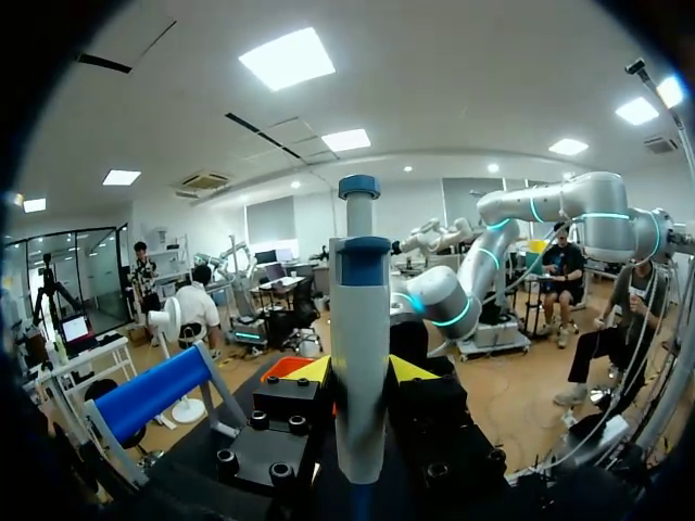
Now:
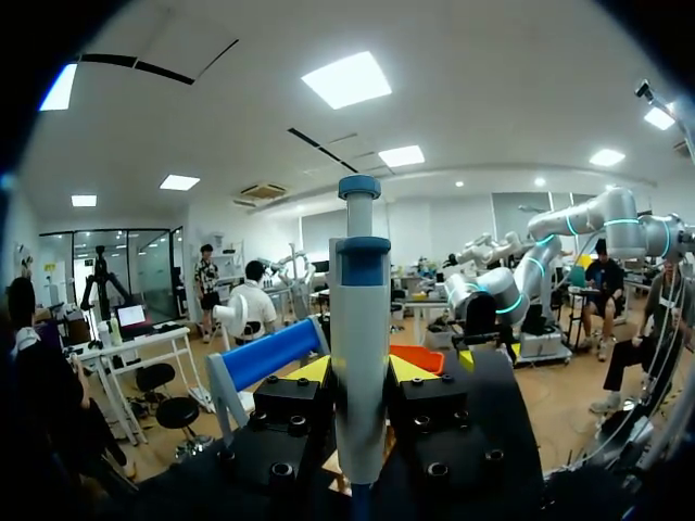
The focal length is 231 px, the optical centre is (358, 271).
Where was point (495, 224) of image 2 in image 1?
[445, 209]
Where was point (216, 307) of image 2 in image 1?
[151, 313]
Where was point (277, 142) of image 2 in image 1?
[215, 130]
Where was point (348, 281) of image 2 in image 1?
moved
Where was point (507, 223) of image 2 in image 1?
[457, 208]
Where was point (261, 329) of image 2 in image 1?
[202, 330]
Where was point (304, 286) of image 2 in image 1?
[246, 279]
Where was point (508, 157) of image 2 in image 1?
[461, 143]
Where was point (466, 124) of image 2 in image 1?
[416, 107]
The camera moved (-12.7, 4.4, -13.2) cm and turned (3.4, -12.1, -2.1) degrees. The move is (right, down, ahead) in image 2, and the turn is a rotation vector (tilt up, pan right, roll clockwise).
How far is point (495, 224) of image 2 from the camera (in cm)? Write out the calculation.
Same point in image 1: (445, 209)
Lens distortion: too large to triangulate
Depth ≈ 457.6 cm
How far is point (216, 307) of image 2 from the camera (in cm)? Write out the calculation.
Same point in image 1: (151, 313)
Lens distortion: too large to triangulate
Depth ≈ 147.5 cm
